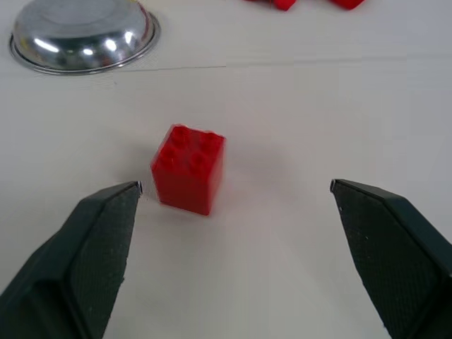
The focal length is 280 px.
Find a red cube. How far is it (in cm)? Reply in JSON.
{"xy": [188, 169], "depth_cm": 14.6}
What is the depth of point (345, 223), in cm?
9.4
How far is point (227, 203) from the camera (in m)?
0.172
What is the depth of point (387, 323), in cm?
7.0
